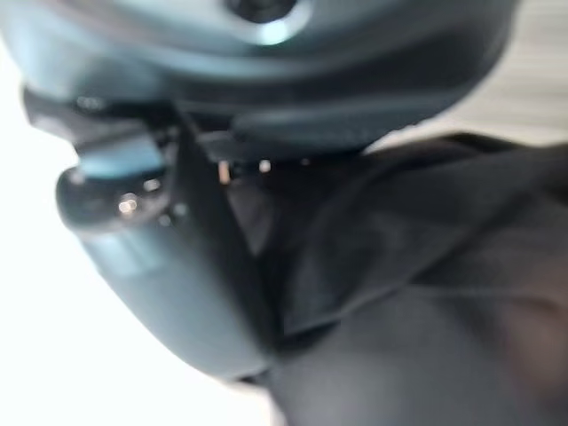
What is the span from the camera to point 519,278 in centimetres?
13.1

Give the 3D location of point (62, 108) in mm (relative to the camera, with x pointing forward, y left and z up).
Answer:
(48, 39, 20)

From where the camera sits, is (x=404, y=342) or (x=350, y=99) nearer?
(x=350, y=99)

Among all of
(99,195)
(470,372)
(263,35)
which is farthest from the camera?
(470,372)

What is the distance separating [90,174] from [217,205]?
0.05 m

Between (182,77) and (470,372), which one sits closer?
(182,77)

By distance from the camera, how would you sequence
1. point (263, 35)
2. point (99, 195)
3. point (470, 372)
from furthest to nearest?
point (470, 372) → point (263, 35) → point (99, 195)

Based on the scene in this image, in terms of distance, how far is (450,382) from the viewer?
0.14 meters

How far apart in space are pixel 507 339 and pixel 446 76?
0.386 ft

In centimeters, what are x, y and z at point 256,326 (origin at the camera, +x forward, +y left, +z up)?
(10.8, 1.1, -4.2)

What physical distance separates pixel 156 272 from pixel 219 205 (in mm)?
32

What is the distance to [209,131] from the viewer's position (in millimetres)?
85

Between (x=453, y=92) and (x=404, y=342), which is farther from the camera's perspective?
(x=404, y=342)

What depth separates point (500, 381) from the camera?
123 mm

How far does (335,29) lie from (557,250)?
0.15m

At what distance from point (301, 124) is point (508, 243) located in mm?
128

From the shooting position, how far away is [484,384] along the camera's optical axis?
13.0 cm

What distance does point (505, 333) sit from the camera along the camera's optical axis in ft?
0.41

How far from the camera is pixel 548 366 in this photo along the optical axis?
7.8cm

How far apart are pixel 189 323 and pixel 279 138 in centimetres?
7.0

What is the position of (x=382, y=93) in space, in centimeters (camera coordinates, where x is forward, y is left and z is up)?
(9.9, -3.7, 4.7)

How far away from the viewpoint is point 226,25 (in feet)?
0.23

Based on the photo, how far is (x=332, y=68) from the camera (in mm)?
88
